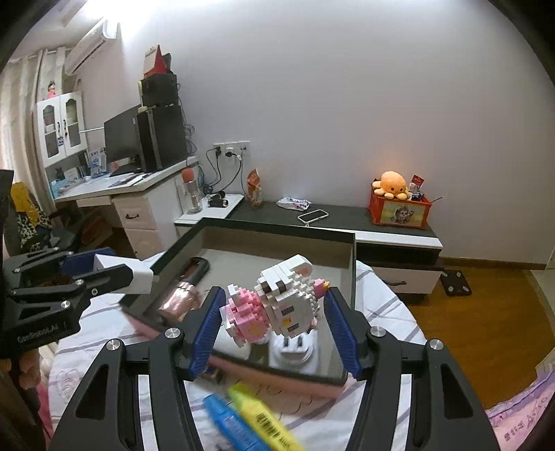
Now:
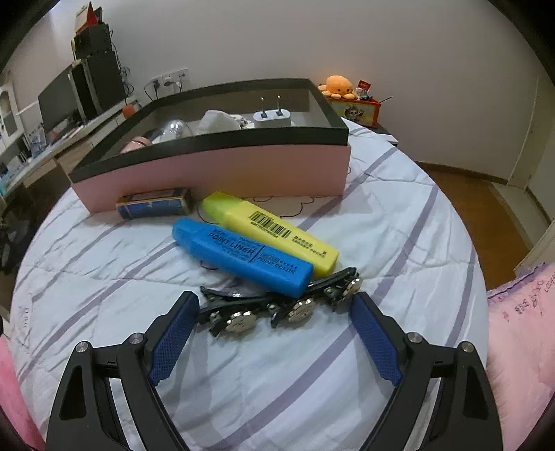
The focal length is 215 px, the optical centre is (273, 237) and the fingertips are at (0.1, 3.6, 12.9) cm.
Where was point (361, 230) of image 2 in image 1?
[333, 436]
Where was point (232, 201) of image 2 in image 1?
[249, 397]
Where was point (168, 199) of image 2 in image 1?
[203, 371]
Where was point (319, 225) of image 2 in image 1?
[304, 426]
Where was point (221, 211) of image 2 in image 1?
[240, 402]
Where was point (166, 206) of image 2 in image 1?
[201, 373]
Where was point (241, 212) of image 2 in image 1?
[252, 410]
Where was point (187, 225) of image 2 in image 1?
[215, 404]
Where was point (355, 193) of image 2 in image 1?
[347, 399]
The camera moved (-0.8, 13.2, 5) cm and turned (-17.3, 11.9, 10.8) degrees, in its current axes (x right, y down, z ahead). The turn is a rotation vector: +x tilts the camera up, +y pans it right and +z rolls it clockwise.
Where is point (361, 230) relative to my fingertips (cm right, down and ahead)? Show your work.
Match in image 1: (333, 436)
Lens distortion: too large to triangulate
Depth by eye ≈ 14.1 cm
Right of the camera ≈ 6.2 cm
Down from the camera ≈ -0.5 cm
From the fingertips = (right, down, depth) − fingertips = (6.2, -0.5, 14.1) − (0.1, 3.6, 12.9) = (6.1, -4.1, 1.2) cm
Between the fingers? no
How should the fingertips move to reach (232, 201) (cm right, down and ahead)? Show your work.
Match in image 1: (249, 397)
Lens distortion: too large to triangulate
Depth by eye ≈ 14.8 cm
Right of the camera = (x − centre x) × depth / focal length = (232 − 273) × 14.8 / 215 = -2.8 cm
Down from the camera = (y − centre y) × depth / focal length = (201 − 237) × 14.8 / 215 = -2.5 cm
From the fingertips = (right, down, depth) − fingertips = (-2.8, -2.5, 14.8) − (0.1, 3.6, 12.9) = (-2.9, -6.1, 1.9) cm
Between the fingers? no
